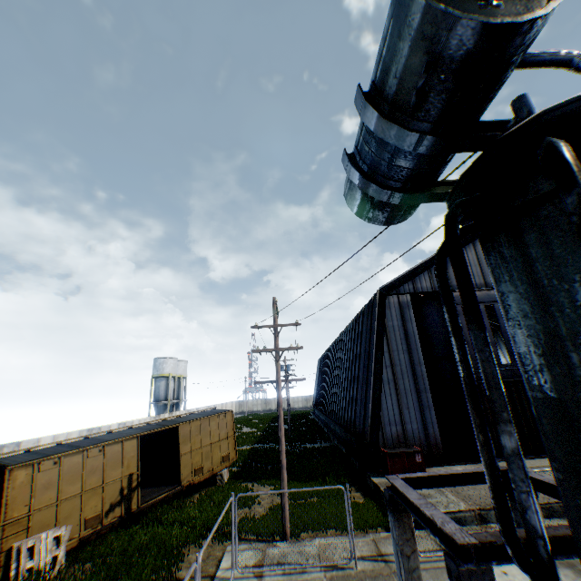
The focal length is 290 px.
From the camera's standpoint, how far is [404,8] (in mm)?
1505

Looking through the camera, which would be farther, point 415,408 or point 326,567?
point 415,408

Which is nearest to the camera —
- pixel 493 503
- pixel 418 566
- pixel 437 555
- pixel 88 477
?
pixel 493 503

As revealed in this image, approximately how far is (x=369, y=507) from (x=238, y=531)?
5792 mm

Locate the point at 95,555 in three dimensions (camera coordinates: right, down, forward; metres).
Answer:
(-7.17, 9.75, 10.70)

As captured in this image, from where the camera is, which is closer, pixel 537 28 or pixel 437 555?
pixel 537 28

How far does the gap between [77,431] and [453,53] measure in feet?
89.9

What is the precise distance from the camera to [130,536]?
453 inches

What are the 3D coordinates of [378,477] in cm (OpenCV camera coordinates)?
(466, 998, 1547)

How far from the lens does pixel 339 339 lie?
3588 centimetres

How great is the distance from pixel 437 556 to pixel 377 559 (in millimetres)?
1874

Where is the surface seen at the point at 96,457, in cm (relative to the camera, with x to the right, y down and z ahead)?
(-840, 722, 1259)

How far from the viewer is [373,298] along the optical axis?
21.5 m

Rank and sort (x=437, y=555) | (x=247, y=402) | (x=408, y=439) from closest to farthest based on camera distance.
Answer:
(x=437, y=555), (x=408, y=439), (x=247, y=402)

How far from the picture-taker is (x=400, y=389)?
60.3ft

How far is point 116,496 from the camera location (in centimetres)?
1288

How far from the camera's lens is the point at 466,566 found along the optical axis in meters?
2.85

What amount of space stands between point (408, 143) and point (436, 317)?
21.0 meters

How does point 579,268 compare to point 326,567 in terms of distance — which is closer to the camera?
point 579,268

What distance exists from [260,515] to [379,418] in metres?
8.58

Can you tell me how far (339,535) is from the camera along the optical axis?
11.2 m

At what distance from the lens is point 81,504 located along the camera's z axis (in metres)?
11.6

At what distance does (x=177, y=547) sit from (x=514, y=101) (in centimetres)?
1567
